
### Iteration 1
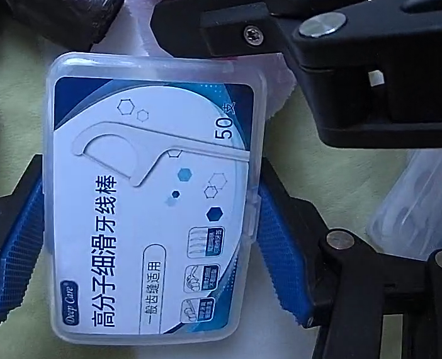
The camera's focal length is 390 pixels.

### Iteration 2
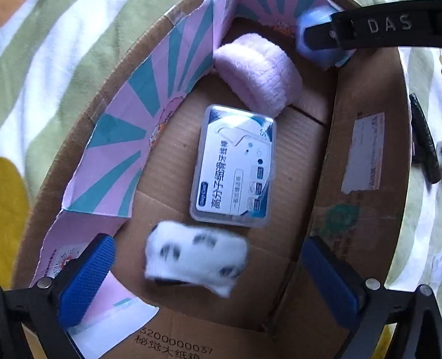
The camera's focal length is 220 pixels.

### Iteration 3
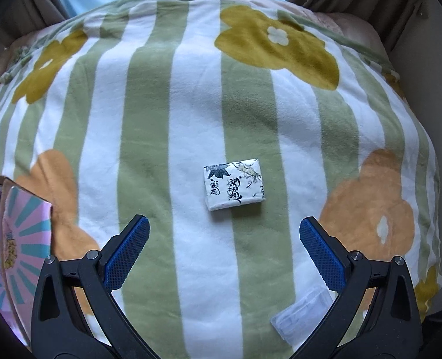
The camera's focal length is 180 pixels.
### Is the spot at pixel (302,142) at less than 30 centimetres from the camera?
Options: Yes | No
Yes

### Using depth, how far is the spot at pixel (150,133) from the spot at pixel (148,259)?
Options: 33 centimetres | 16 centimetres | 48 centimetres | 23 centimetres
16 centimetres

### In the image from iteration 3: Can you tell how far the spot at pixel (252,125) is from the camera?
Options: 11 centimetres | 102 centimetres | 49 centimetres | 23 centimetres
23 centimetres

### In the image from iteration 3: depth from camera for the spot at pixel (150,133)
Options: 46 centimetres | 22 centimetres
22 centimetres

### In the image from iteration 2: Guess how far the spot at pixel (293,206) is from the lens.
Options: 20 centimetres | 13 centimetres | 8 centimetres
20 centimetres

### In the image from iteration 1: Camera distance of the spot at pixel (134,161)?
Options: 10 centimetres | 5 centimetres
10 centimetres

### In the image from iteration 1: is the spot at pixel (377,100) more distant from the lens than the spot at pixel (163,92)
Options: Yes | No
No

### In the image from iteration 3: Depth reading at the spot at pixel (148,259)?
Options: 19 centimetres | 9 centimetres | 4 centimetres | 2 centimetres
19 centimetres

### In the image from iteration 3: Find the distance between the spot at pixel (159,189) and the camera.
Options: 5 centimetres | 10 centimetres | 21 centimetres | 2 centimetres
21 centimetres

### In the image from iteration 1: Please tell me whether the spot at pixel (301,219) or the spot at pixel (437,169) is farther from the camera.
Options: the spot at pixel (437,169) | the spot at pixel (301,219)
the spot at pixel (437,169)

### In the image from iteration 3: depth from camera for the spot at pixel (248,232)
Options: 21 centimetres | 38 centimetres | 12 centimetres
21 centimetres

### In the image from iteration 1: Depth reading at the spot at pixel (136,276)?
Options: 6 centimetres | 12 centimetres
12 centimetres

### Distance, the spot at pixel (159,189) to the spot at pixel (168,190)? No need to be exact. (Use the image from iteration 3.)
1 centimetre.

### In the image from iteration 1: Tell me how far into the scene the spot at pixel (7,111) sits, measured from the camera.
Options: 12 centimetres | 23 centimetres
12 centimetres

